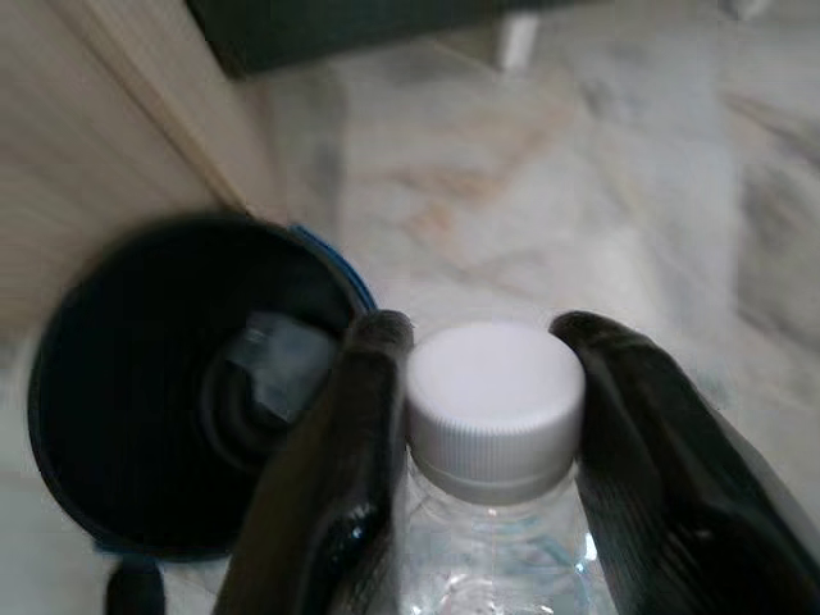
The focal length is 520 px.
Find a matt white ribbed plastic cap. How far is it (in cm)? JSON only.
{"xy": [496, 391], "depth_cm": 7.6}
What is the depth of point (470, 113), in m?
0.84
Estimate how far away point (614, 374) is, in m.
0.07
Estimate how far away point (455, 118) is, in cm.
83.7
